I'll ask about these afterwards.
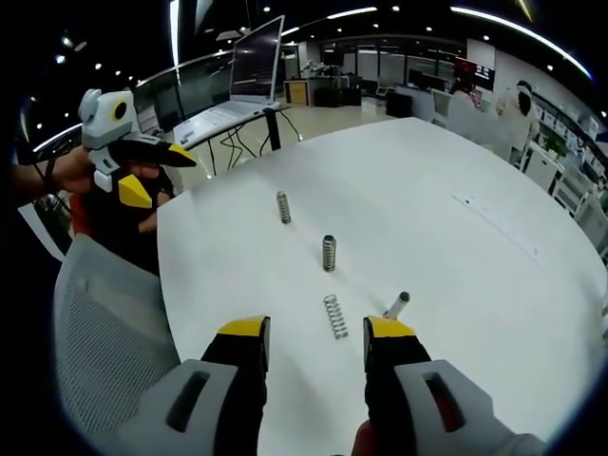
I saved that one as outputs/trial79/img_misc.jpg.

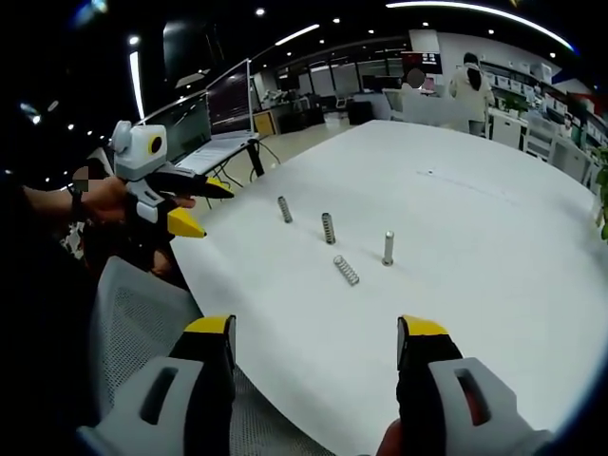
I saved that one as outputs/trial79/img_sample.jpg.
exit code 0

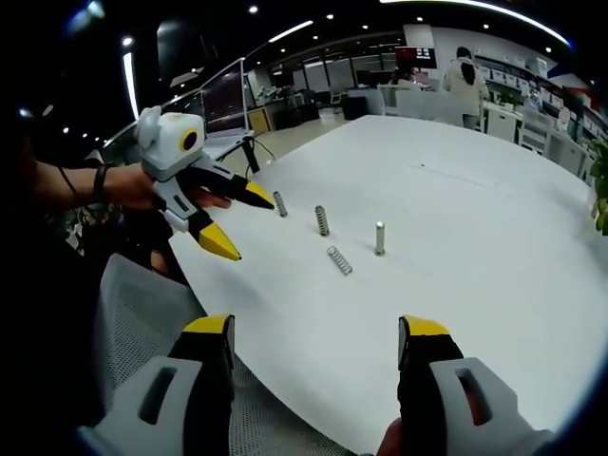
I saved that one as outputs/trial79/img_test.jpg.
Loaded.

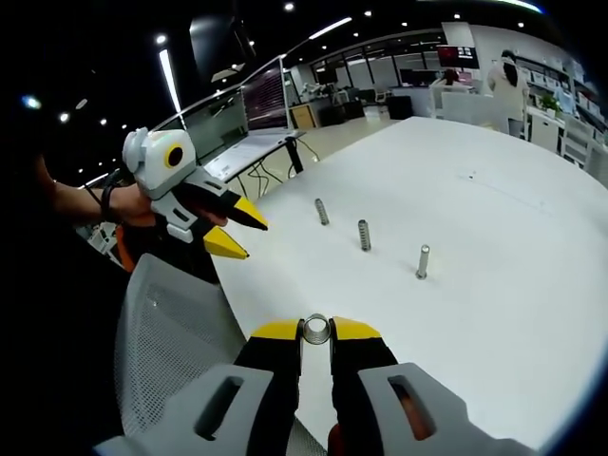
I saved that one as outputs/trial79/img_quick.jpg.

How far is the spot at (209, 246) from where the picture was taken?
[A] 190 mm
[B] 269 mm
A
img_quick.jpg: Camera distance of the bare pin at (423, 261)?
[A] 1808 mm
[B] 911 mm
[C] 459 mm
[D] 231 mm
D
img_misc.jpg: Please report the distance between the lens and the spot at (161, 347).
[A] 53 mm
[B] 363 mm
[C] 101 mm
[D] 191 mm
D
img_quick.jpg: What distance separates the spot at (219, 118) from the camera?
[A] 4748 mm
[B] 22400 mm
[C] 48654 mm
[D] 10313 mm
A
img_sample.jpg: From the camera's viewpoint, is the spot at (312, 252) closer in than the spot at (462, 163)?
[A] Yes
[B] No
A
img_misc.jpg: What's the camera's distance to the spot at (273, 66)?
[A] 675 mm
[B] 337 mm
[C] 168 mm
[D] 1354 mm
B
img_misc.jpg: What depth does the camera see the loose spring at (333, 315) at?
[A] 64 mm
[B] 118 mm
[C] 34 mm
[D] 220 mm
D
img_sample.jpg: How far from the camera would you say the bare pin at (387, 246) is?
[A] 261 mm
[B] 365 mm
A
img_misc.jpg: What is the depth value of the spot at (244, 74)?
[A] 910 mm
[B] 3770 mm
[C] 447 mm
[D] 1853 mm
C
